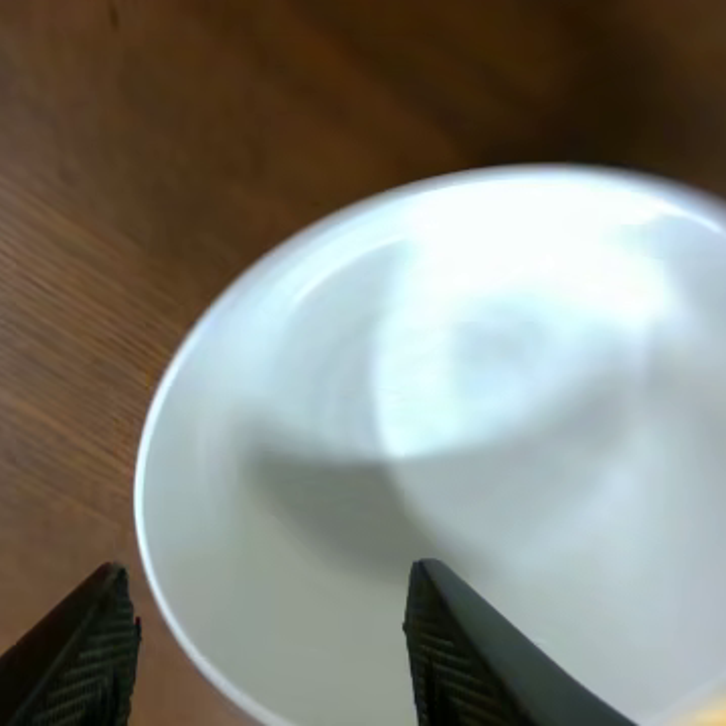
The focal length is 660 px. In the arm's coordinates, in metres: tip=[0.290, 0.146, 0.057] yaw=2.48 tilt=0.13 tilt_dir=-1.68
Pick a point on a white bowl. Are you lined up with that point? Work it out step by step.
White bowl: pixel (516, 443)
Going straight down, the gripper lands at: (292, 420)
Error right in the image ≈ 0.052 m
Error up in the image ≈ -0.005 m
Image right, in the arm's axes = (cos(yaw), sin(yaw)) = (cos(2.48), sin(2.48)) = (-0.789, 0.614)
Image up, in the arm's axes = (-sin(yaw), cos(yaw)) = (-0.614, -0.789)
Move = error right · image right + error up · image up = 0.052 · (-0.789, 0.614) + (-0.005) · (-0.614, -0.789) = (-0.038, 0.036) m
New position = tip + move = (0.290, 0.146) + (-0.038, 0.036) = (0.252, 0.182) m
Length of the move = √((-0.038)² + 0.036²) = 0.052 m
Lined up (within 0.02 m)? 0.052 ≥ 0.02, so no
